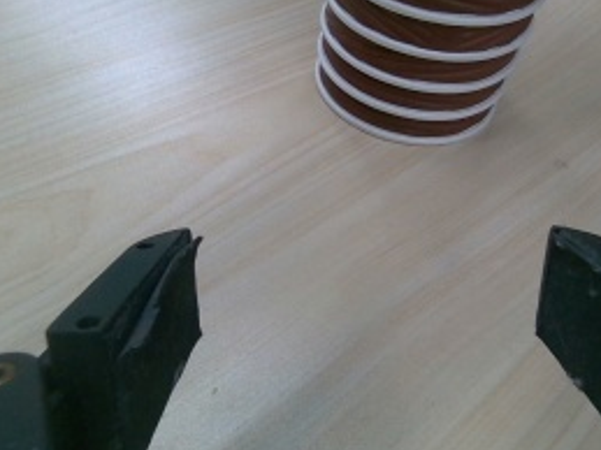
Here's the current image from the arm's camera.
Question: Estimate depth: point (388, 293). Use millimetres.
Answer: 174

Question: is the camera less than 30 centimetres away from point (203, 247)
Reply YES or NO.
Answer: YES

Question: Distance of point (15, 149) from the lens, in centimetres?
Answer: 20.3

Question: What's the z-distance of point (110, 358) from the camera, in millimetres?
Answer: 66

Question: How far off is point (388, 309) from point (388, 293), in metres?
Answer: 0.006

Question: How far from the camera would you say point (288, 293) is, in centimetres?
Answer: 17.1

